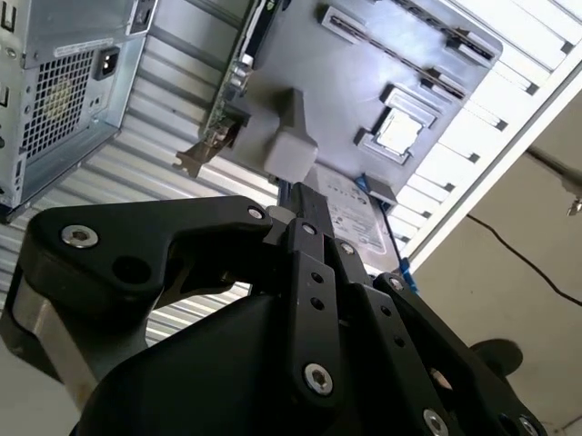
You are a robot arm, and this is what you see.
larger camera distance the surface at (99, 264) or the surface at (335, 242): The surface at (335, 242)
camera depth of the surface at (569, 119): 116.0 cm
the surface at (440, 312) z-depth: 163.8 cm
distance from camera to the surface at (16, 294): 7.3 cm
